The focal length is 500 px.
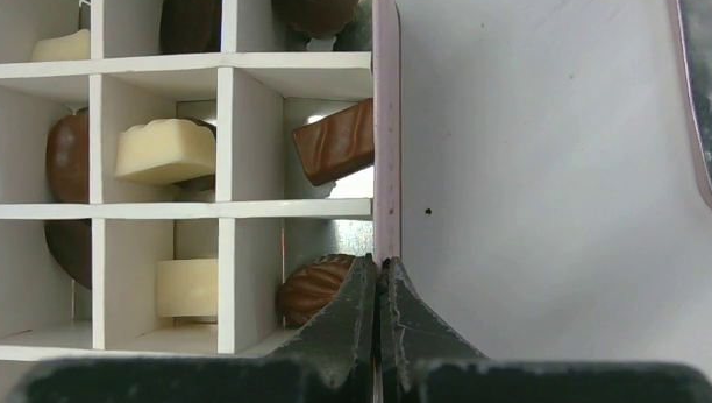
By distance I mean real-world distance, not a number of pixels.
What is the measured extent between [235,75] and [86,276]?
3.71 inches

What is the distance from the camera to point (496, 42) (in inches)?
8.48

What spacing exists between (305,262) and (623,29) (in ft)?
0.55

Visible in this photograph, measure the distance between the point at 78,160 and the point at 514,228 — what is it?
0.561 feet

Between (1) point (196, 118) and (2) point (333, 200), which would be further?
(1) point (196, 118)

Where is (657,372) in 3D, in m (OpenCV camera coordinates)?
(0.020, 0.011, 0.032)

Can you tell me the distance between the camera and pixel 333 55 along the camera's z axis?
150 mm

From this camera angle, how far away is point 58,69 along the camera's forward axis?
0.533 feet

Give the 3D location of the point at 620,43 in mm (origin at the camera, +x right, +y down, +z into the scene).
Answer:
(115, -69, 212)

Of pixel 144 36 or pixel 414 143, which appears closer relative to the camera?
pixel 144 36

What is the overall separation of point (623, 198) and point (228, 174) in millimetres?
164

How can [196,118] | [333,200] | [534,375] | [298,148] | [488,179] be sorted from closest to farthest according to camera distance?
1. [534,375]
2. [333,200]
3. [298,148]
4. [196,118]
5. [488,179]

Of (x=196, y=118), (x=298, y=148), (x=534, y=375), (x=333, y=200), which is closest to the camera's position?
(x=534, y=375)

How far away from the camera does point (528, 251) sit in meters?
0.21

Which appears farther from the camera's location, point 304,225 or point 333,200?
point 304,225

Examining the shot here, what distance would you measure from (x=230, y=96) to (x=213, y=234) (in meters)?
0.06

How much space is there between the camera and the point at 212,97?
187 mm

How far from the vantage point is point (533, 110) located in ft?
0.70

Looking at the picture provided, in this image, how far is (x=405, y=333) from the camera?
0.284 feet

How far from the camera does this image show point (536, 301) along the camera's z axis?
0.693 feet

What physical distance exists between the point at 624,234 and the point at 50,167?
0.23 meters

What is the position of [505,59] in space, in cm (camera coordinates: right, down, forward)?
(6.5, -6.1, 21.5)

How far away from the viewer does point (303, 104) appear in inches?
7.56
